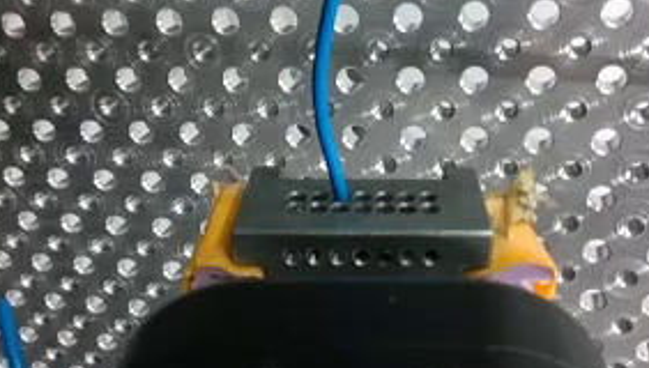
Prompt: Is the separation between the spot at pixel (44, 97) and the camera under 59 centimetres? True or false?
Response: true

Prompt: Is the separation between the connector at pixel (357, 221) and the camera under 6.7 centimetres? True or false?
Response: false

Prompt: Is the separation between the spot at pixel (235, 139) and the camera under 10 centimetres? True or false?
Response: false

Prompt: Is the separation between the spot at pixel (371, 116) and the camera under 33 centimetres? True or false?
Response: true

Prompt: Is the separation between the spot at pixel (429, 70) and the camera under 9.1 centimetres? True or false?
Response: false

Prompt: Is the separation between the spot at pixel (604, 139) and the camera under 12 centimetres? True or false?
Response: false

